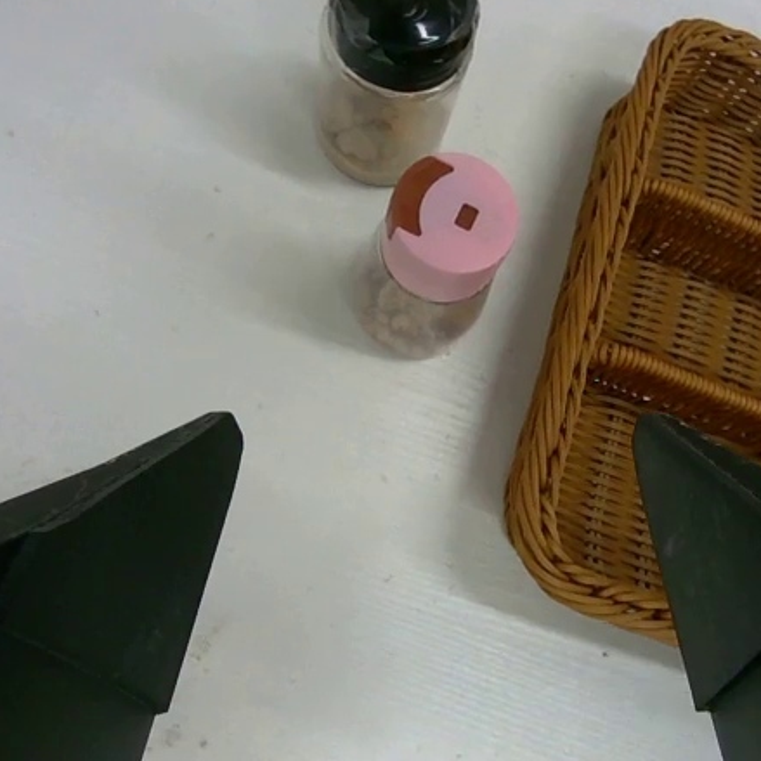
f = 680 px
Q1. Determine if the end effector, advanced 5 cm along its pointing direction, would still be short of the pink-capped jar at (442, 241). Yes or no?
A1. yes

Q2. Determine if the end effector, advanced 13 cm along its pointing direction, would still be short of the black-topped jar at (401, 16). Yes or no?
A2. yes

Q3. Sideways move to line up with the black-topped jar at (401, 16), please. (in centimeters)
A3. left: 1.5

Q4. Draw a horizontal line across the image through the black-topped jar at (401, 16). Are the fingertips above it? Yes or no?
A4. no

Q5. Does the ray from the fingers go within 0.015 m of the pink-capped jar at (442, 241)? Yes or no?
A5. no

